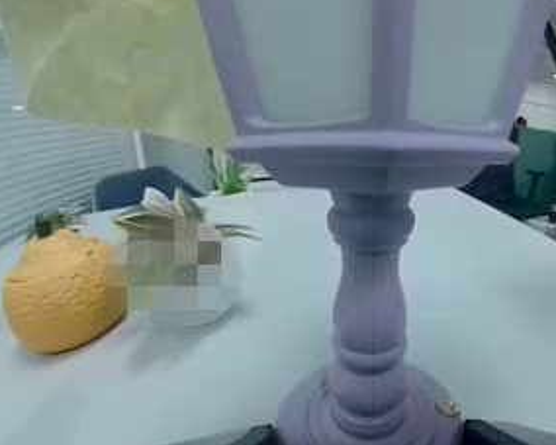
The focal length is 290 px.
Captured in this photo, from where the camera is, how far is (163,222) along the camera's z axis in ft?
0.609

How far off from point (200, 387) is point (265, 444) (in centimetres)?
7.4

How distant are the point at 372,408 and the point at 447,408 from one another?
4.0cm

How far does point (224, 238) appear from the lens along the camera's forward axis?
0.198 m

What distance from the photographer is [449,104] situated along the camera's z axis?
39mm

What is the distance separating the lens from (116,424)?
0.409 feet

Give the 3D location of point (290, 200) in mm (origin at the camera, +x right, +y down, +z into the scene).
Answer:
(22, -39, 539)

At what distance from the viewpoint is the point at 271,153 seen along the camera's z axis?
4.9cm

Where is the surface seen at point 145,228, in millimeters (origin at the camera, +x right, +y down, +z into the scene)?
(-80, 2, 184)

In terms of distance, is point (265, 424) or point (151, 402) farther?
point (151, 402)

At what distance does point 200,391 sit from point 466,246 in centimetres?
28.1

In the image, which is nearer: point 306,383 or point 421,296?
point 306,383

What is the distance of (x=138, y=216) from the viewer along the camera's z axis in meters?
0.185

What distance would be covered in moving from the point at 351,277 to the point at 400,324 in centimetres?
3.1

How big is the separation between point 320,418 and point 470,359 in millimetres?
100

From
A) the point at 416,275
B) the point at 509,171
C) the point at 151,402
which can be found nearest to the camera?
the point at 151,402

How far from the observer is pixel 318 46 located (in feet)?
0.126

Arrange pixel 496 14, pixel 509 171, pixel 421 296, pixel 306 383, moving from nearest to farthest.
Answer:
1. pixel 496 14
2. pixel 306 383
3. pixel 421 296
4. pixel 509 171

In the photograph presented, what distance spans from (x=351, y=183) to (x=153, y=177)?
109.2 cm

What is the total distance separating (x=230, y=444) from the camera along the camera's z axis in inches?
2.75

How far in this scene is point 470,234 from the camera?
0.301 metres

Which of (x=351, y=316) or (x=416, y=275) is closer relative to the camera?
(x=351, y=316)

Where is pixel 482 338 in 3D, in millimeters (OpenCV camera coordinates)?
(119, 67, 136)
